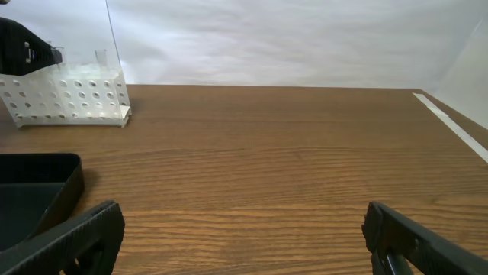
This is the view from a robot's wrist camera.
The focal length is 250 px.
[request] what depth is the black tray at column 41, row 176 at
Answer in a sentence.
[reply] The camera sees the black tray at column 41, row 176 at a depth of 12.2 inches.
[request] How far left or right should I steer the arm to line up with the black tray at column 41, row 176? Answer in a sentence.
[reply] The off-center distance of the black tray at column 41, row 176 from the gripper centerline is 10.5 inches left.
